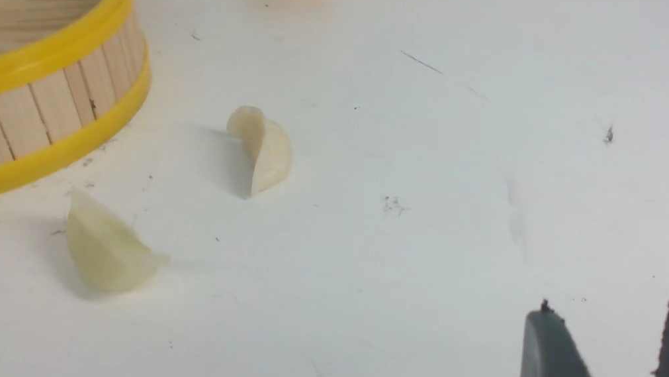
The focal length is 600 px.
Prompt: depth of pixel (446, 45)
[A] 0.122 metres [B] 0.445 metres [C] 0.851 metres [D] 0.233 metres
Response: [B]

Prompt: Give me the range from the camera to pixel (224, 97).
[A] 0.253 metres [B] 0.596 metres [C] 0.164 metres [D] 0.388 metres
Response: [D]

Prompt: From the camera, how far is pixel (120, 85)?
[A] 0.352 metres [B] 0.082 metres [C] 0.170 metres
Response: [A]

Prompt: I'm trying to figure out if pixel (449, 256) or pixel (579, 374) is closer to the camera. Which?
[A] pixel (449, 256) [B] pixel (579, 374)
Response: [B]

Prompt: Is pixel (12, 75) more distant from the camera than 0.1 metres?
[A] No [B] Yes
Response: [B]

Prompt: Is pixel (378, 68) in excess of 0.9 metres from the lens?
[A] Yes [B] No
Response: [B]

